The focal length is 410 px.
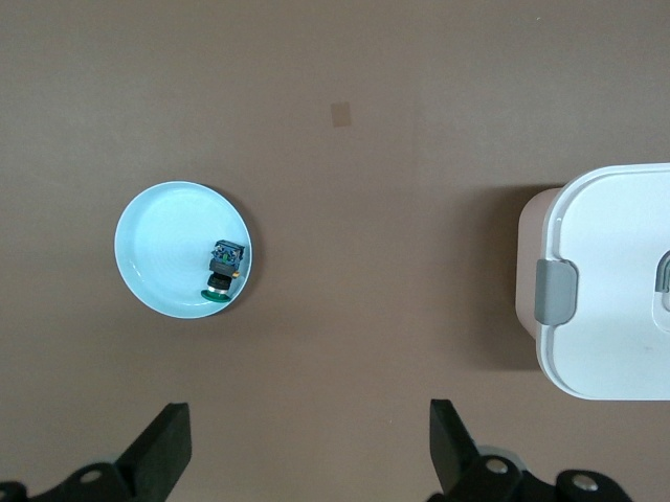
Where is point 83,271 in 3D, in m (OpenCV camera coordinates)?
(-0.360, 0.022, 0.567)

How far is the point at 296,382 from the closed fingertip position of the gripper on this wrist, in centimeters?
43.9

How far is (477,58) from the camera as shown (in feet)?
1.643

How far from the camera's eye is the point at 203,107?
52.3 centimetres

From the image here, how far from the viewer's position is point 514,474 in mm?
101

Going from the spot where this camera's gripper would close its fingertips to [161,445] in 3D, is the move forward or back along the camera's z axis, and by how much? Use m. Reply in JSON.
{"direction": "back", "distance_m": 0.039}

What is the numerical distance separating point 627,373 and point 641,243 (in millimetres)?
133

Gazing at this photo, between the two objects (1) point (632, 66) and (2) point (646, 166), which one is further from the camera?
(1) point (632, 66)

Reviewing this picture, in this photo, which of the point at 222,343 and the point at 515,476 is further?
the point at 222,343

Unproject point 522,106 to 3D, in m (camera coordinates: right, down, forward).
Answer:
(0.233, -0.189, 0.508)

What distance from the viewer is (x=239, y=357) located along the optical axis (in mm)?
580

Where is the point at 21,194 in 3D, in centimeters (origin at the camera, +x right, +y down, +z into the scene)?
(-43.5, -8.5, 55.2)

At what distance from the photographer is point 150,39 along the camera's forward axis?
0.511 metres

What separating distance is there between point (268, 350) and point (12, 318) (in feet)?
1.237

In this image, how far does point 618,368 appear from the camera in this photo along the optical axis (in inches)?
15.87

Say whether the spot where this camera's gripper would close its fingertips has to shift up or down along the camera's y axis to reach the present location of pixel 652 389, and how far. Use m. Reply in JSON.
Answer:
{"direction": "down", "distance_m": 0.073}

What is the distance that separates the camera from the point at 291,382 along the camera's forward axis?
22.99 inches

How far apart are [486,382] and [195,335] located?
41.9 cm

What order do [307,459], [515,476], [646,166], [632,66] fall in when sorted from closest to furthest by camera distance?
[515,476] < [646,166] < [632,66] < [307,459]

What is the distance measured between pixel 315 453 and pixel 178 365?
0.790 ft

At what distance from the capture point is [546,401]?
0.575 metres

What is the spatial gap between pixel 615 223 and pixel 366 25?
361 mm

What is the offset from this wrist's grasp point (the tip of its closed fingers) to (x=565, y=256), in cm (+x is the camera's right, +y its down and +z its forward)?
(22.8, -6.1, 22.2)

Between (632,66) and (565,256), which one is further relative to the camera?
(632,66)

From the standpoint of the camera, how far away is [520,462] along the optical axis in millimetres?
593

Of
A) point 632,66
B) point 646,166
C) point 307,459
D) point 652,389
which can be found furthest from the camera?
point 307,459

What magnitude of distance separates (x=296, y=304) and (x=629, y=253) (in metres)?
0.388
